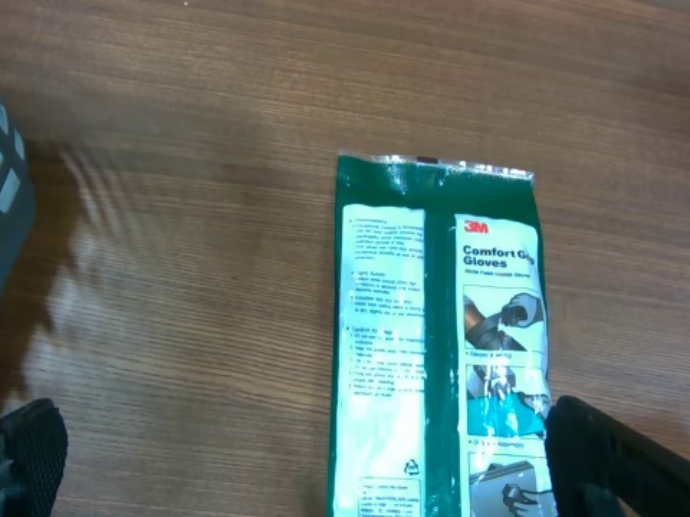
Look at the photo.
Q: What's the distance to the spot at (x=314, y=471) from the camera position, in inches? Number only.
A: 9.9
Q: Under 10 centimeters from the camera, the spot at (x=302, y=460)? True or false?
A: False.
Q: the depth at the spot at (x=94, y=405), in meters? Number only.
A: 0.241
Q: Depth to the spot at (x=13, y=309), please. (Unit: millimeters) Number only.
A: 249
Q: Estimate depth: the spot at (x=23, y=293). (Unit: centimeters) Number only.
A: 25.2
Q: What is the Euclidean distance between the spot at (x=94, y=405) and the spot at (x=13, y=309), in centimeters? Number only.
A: 7.3
